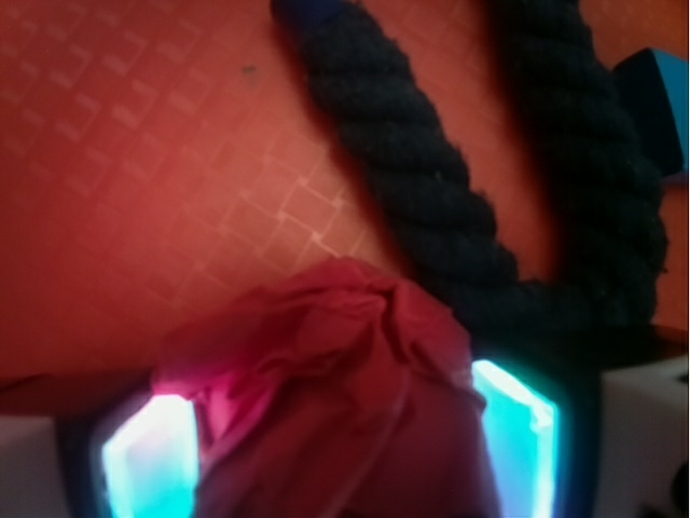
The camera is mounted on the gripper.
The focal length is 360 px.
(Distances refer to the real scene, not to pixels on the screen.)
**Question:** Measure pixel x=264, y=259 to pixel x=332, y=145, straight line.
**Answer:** roughly 4.0 cm

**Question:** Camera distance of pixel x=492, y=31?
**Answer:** roughly 11.7 cm

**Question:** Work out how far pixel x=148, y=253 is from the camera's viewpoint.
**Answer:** roughly 10.0 cm

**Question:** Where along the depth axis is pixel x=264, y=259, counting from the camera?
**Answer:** roughly 10.4 cm

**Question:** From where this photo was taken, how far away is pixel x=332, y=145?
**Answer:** roughly 10.8 cm

